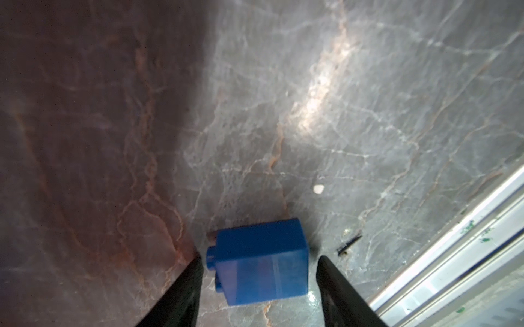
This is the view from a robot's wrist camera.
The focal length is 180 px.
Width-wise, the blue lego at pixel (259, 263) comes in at 39 mm.
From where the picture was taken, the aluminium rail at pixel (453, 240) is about 102 mm away.
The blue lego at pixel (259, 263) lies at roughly 74 mm from the camera.
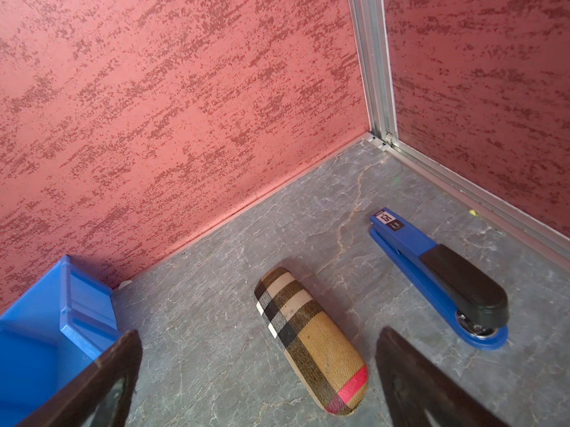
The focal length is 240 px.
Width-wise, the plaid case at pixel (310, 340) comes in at 61 mm.
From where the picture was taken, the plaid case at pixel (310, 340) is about 243 mm away.
